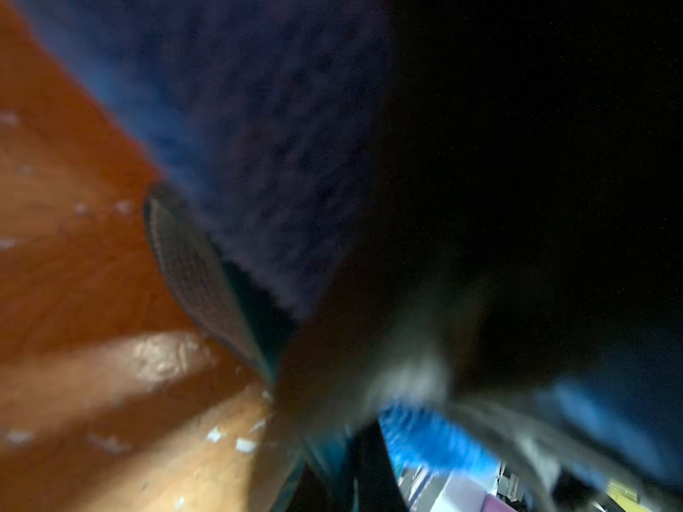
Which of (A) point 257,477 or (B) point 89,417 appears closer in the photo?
(B) point 89,417

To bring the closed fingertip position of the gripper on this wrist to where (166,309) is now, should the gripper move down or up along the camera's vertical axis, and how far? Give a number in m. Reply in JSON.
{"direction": "up", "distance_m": 0.034}

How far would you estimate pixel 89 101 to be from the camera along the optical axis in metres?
0.063

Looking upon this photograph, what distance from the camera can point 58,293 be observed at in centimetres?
6.5

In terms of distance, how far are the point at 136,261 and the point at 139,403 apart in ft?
0.125

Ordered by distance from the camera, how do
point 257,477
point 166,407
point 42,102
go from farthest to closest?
point 257,477 → point 166,407 → point 42,102

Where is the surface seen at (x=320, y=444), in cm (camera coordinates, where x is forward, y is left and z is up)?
(6.7, 0.5, -4.0)

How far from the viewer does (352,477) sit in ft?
0.219

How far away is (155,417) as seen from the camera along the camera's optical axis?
0.281 ft

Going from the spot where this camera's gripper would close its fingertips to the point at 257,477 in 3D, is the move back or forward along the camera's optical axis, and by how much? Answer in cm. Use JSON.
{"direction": "forward", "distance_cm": 2.3}

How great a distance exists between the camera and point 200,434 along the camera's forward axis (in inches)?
3.83

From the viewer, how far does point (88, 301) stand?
0.069 meters

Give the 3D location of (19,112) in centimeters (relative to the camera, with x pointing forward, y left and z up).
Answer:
(5.6, 6.2, 2.6)

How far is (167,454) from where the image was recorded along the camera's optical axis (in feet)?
0.295

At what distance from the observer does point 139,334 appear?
3.09 inches

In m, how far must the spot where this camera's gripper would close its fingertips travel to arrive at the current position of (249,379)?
0.037

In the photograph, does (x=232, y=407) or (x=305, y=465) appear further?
(x=232, y=407)

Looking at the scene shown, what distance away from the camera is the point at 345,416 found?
0.226ft

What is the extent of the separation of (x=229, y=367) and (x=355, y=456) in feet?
0.173

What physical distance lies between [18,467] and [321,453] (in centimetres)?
6.7

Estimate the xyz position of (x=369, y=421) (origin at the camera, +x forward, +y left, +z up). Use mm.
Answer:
(80, -8, -43)

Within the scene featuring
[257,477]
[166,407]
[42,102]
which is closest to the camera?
[42,102]

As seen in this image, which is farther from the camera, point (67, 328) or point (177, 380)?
point (177, 380)

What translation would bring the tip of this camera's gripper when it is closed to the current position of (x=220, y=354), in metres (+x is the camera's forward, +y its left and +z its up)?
(0.000, 0.042, 0.017)
